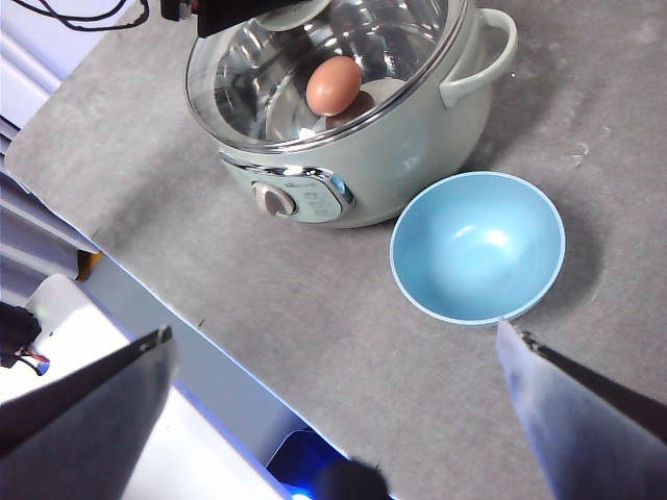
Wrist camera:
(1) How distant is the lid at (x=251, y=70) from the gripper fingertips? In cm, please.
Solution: 38.7cm in a straight line.
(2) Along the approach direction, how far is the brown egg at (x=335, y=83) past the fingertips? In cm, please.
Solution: Roughly 32.9cm.
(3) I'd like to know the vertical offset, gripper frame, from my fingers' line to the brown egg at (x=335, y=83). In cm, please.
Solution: Around 5.8cm up, I think.
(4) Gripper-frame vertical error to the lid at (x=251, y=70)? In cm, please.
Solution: It's 6.9cm up in the gripper's frame.
